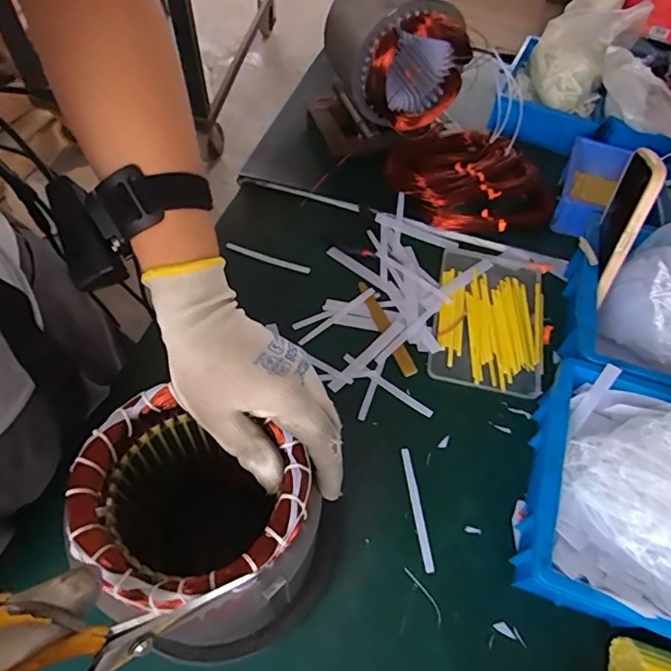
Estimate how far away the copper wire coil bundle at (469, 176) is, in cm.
66.1
